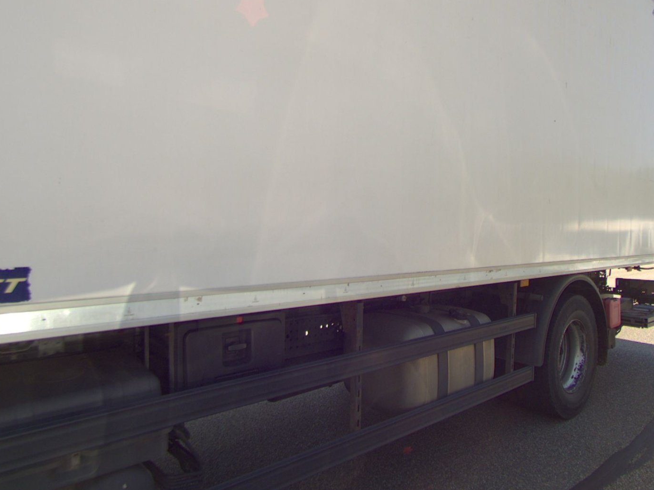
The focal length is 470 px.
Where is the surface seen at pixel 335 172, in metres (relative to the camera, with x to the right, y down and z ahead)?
(0.03, -0.30, 2.01)

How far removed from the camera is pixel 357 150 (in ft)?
6.62

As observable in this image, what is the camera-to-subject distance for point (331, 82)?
1.89 meters

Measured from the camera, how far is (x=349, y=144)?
6.99 ft

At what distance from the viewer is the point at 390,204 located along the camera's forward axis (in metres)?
2.18

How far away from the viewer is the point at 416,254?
7.98 ft

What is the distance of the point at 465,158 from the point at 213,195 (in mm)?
1628

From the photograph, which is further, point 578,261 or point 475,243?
point 578,261

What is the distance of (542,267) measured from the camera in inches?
135

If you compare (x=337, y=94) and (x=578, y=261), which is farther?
(x=578, y=261)

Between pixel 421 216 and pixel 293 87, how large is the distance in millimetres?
978

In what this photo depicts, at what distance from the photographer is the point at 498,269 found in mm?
3002

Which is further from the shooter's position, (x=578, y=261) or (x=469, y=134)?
(x=578, y=261)

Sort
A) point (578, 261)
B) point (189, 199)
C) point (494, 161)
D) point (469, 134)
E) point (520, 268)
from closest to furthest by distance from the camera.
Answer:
point (189, 199) → point (469, 134) → point (494, 161) → point (520, 268) → point (578, 261)

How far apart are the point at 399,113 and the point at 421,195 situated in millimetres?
432

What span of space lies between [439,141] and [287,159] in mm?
1107

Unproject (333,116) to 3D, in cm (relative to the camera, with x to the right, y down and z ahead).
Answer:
(3, -55, 206)

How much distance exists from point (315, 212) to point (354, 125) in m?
0.40

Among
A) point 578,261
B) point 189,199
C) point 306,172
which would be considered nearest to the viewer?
point 189,199

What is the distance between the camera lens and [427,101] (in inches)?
95.8

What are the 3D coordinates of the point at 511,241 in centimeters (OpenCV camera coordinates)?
(119, -2, 304)

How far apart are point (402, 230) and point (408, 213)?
5.4 inches

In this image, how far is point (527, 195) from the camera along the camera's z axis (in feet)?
10.4
